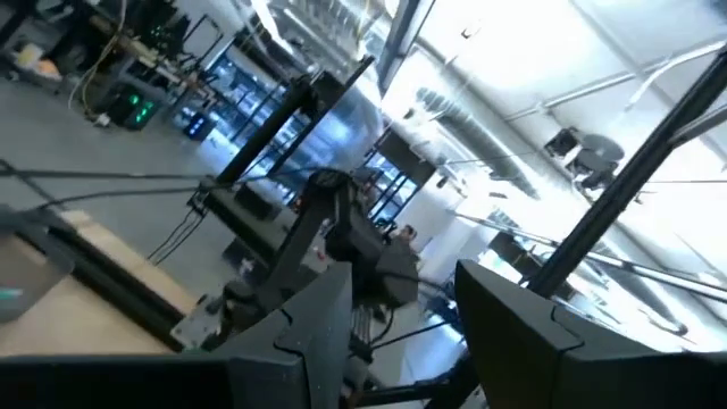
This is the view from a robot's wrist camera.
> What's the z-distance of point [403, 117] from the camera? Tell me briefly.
Roughly 4.69 metres from the viewpoint.
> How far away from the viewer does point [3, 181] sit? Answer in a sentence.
Point [3, 181] sits about 2.04 metres away.
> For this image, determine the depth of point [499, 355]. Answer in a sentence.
It's roughly 0.08 metres from the lens.
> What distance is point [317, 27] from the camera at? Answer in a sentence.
Its depth is about 4.66 metres.
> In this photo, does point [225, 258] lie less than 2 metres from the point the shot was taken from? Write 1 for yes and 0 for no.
0
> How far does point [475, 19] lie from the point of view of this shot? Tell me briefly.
Close to 3.23 metres.
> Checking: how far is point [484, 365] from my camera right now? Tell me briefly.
Approximately 0.09 metres.
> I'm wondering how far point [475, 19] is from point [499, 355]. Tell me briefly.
Estimated: 3.70 metres.
